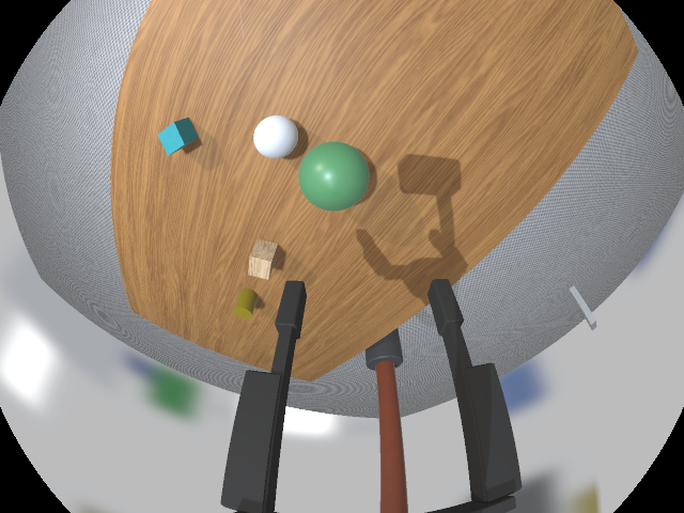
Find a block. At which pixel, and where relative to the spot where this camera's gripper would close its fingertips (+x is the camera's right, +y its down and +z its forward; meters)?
[262, 259], offset (-0.112, -0.015, 0.141)

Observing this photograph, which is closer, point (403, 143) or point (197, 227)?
point (403, 143)

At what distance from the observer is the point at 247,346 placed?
499 millimetres

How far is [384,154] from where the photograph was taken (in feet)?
0.743

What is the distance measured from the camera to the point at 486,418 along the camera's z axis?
0.063 metres

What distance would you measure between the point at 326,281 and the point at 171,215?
0.835 ft

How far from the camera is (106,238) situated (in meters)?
1.231

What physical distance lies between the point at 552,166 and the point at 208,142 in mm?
441

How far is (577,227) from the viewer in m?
1.154

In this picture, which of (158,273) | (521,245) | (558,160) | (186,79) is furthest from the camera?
(521,245)

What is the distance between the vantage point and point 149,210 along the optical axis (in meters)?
0.259

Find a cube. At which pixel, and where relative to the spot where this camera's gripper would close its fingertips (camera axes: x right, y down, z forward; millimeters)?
(177, 136), offset (-185, -143, 45)

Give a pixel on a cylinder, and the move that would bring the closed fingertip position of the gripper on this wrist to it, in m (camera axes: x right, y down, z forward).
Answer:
(246, 304), offset (-0.165, 0.056, 0.208)

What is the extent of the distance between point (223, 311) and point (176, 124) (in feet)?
1.137

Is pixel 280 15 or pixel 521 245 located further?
pixel 521 245

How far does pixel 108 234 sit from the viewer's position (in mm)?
1205

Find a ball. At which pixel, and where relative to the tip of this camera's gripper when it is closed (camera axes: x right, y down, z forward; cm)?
(333, 176), offset (-2.2, -8.2, 4.8)

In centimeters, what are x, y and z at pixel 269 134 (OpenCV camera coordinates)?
(-6.2, -10.5, 17.4)

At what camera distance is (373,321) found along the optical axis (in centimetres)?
41.7

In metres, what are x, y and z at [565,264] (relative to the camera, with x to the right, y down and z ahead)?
(2.028, 0.073, 1.410)

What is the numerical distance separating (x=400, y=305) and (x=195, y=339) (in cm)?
51.7
